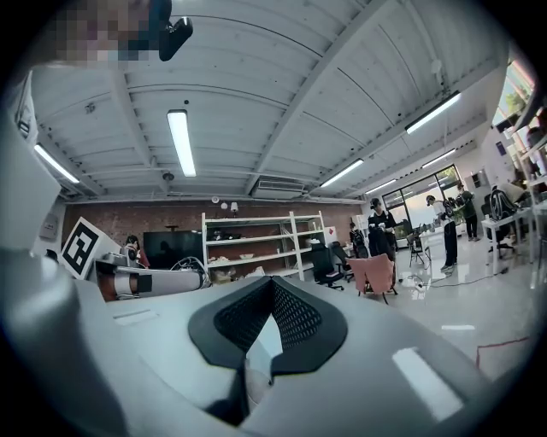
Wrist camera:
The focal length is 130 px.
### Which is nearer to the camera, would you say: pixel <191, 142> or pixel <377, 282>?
Pixel <377, 282>.

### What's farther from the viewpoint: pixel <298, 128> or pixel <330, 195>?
Pixel <330, 195>.

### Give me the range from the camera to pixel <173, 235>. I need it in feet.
7 feet.

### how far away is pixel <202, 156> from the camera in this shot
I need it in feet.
7 feet.

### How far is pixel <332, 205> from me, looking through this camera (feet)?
17 feet.

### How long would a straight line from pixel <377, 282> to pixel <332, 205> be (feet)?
13 feet.

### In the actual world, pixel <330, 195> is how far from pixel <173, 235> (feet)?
18 feet.

